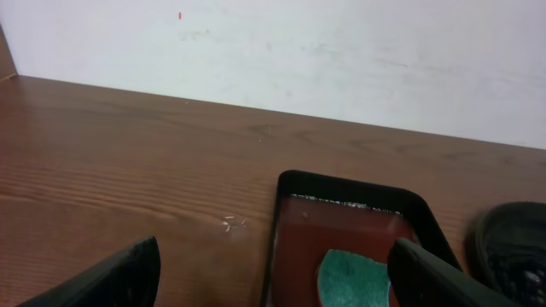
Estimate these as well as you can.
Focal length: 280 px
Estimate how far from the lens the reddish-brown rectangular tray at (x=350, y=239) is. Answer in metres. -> Looks like 0.321 metres.
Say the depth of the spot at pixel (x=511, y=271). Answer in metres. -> Somewhere near 0.311 metres.
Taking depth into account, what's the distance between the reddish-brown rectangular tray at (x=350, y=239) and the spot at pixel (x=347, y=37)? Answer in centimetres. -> It comes to 39.2 centimetres.
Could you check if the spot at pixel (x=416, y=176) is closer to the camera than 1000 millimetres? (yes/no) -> Yes
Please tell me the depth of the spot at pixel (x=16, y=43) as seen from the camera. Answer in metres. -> The depth is 0.558 metres.
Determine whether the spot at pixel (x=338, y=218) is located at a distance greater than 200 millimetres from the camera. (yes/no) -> Yes
